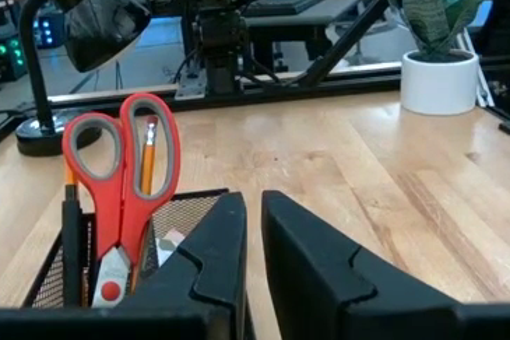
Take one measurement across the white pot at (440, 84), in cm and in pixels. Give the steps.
Physical size: about 10.0 cm
Edge pixels: (401, 82), (477, 82)
Size in the image = 477 - 401 = 76 px
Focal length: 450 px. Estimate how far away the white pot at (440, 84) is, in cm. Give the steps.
Depth = focal length * physical size / size in the image = 450 * 10.0 / 76 = 59.2 cm
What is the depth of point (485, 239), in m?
0.37
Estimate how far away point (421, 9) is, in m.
0.60
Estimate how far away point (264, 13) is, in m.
1.19
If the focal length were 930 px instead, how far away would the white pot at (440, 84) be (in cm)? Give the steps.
Depth = focal length * physical size / size in the image = 930 * 10.0 / 76 = 122.4 cm
